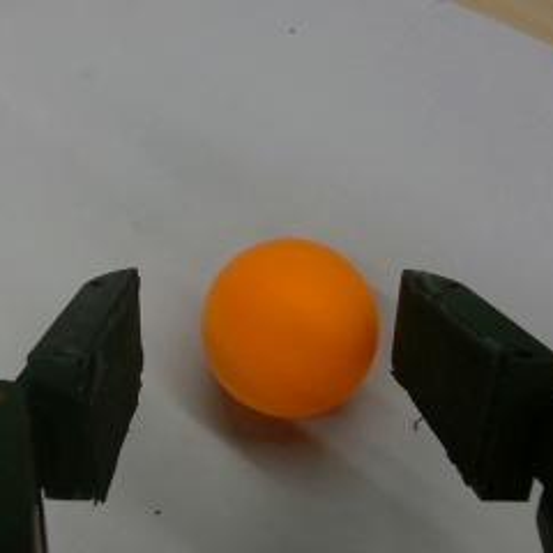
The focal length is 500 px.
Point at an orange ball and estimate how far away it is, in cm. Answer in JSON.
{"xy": [291, 330], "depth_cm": 9.8}
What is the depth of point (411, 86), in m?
0.171
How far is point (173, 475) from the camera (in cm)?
11.8
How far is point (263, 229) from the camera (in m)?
0.146
